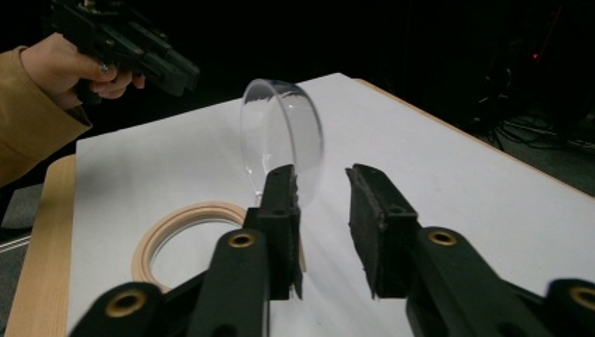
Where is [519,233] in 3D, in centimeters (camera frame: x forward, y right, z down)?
(29.7, 21.9, 6.4)

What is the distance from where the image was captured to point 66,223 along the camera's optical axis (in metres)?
0.339

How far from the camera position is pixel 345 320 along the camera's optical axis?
9.42 inches

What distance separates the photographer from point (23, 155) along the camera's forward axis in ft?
1.055

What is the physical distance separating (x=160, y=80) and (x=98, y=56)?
0.060 metres

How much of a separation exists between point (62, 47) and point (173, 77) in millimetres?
114

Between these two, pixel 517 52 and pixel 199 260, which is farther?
pixel 517 52

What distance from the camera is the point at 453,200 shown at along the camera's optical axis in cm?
33.6

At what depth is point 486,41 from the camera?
1.424 meters

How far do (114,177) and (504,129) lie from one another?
74.99 inches

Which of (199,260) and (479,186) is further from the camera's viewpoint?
(479,186)

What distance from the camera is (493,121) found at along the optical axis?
64.24 inches

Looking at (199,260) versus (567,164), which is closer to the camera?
(199,260)

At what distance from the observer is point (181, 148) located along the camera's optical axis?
44.2cm

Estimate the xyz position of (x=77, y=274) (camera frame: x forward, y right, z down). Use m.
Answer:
(0.282, -0.204, 0.099)

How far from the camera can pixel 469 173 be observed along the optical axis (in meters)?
0.372

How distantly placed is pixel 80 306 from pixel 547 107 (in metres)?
1.950
